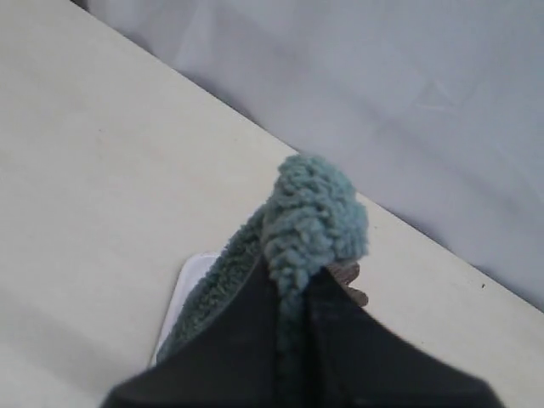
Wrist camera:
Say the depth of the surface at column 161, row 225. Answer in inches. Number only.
17.5
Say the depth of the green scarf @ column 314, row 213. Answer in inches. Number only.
4.3
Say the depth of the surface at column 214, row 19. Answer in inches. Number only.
20.3
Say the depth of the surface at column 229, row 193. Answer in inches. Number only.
20.1
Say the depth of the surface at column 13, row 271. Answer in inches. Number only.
14.2
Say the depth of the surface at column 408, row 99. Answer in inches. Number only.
19.6
